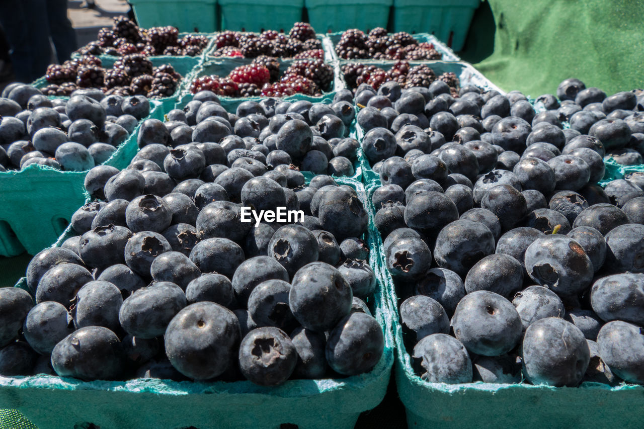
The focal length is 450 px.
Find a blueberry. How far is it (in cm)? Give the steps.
Position in the image: (202, 340)
Edges: (182, 373), (222, 307)
Apparent size = √((222 - 182)² + (373 - 307)²) = 77 px
Real size ≈ 2.0 cm
Depth = focal length · real size / apparent size = 450 · 2.0 / 77 = 11.7 cm
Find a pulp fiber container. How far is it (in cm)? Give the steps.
Position in the image: (237, 62)
Edges: (189, 76), (342, 87)
Apparent size = √((342 - 189)² + (87 - 76)²) = 153 px
Real size ≈ 10.4 cm
Depth = focal length · real size / apparent size = 450 · 10.4 / 153 = 30.6 cm
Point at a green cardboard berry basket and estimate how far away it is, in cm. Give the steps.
Position in the image: (416, 36)
Edges: (333, 46), (459, 57)
Apparent size = √((459 - 333)² + (57 - 46)²) = 126 px
Real size ≈ 10.2 cm
Depth = focal length · real size / apparent size = 450 · 10.2 / 126 = 36.4 cm
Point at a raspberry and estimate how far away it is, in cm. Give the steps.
Position in the image: (250, 75)
Edges: (229, 74), (269, 75)
Apparent size = √((269 - 229)² + (75 - 74)²) = 40 px
Real size ≈ 2.6 cm
Depth = focal length · real size / apparent size = 450 · 2.6 / 40 = 29.2 cm
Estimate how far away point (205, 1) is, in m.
0.389
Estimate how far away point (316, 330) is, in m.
0.123
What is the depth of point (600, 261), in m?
0.141
